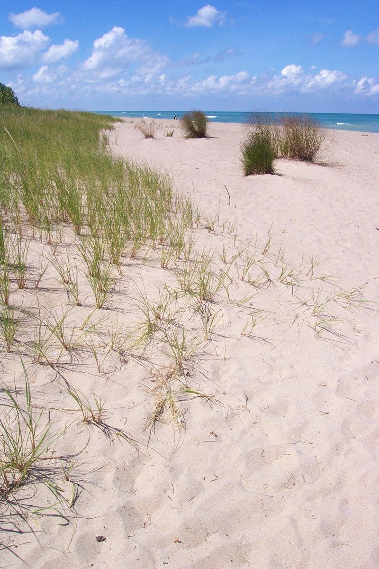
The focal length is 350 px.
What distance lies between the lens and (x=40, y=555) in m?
1.25

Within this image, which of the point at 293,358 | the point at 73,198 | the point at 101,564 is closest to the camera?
the point at 101,564

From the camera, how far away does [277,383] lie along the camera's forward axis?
7.13 ft

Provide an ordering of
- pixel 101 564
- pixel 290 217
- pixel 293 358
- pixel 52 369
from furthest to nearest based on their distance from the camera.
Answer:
1. pixel 290 217
2. pixel 293 358
3. pixel 52 369
4. pixel 101 564

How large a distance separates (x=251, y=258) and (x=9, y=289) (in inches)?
94.6

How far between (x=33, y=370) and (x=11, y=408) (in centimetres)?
28

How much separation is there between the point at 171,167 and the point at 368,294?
5.60m

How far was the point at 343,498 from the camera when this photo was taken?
158cm

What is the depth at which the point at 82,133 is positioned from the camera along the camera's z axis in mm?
10531

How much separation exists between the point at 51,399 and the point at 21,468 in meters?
0.41

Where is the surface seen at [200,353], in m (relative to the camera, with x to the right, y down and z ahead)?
(0.07, 0.45, 2.32)

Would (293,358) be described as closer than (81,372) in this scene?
No

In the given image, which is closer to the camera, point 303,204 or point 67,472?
point 67,472

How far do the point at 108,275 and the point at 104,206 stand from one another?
4.04 ft

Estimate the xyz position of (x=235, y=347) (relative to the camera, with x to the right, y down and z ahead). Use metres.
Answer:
(0.32, 0.44, 2.42)

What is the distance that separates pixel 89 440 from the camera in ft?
5.46

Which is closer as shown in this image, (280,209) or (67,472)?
(67,472)

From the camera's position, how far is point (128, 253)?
11.3 ft

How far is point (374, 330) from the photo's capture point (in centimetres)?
286

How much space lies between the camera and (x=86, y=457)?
159 cm

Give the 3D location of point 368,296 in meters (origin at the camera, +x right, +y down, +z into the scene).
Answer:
(1.77, 0.12, 3.45)

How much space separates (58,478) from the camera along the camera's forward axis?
1481 mm

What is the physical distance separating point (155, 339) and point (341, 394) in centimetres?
122
